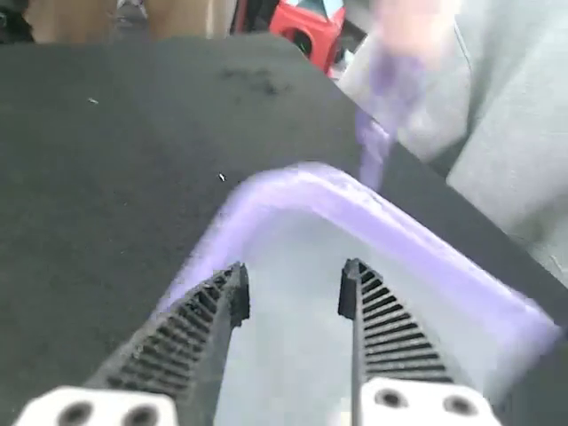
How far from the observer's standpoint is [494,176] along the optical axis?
23.31 inches

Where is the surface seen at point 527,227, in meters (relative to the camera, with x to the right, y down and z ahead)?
(0.359, 0.028, 0.582)

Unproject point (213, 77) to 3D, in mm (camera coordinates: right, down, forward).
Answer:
(-88, -176, 541)

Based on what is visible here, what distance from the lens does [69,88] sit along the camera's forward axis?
18.09 inches

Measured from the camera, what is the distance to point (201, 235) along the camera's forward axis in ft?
1.18

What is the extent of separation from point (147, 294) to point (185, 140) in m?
0.19

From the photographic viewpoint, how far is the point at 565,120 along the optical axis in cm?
51.8

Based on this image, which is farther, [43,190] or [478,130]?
[478,130]

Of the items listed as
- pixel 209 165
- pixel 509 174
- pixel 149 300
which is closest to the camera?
pixel 149 300

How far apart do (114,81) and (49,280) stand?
28.0 cm

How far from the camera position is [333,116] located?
53.9 cm

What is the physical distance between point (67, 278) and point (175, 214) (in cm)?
10.3

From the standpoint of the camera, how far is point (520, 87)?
54.1 cm

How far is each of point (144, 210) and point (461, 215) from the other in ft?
1.12

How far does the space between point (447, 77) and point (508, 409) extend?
46.6 cm

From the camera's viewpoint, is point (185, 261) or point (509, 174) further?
point (509, 174)

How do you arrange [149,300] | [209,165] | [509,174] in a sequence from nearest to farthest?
[149,300] → [209,165] → [509,174]

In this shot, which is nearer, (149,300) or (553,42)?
(149,300)

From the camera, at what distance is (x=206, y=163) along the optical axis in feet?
1.39

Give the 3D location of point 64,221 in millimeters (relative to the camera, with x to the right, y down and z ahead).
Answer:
(-180, 11, 338)

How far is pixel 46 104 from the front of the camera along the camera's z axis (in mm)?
433

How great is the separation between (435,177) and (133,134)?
35.6 cm

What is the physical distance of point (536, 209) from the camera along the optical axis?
1.880ft
